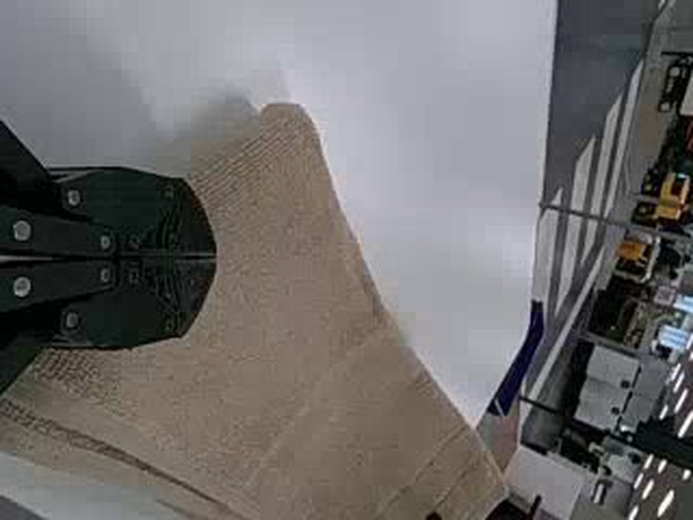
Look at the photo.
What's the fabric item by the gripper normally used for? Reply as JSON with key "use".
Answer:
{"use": "drying or wiping things"}
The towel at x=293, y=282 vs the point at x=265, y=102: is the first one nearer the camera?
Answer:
No
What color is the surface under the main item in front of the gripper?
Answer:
white or light grey
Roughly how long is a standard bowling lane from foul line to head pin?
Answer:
It's about 18.3 metres (60 feet) from the foul line to the head pin.
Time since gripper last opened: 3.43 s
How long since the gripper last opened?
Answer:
3.43 s
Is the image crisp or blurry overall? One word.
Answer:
Blurry
